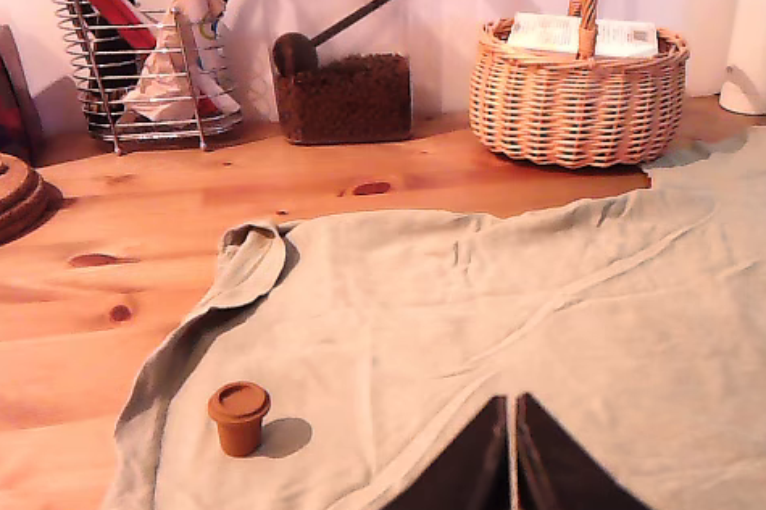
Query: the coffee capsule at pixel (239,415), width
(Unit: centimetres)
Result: 2.6 cm.
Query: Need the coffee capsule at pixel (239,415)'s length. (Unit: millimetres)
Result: 39 mm.
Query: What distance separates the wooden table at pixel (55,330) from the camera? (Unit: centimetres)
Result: 48.2 cm.
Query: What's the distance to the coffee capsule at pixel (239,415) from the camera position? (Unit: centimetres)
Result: 37.2 cm.
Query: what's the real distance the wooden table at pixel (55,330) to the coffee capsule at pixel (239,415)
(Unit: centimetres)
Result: 19.4 cm.
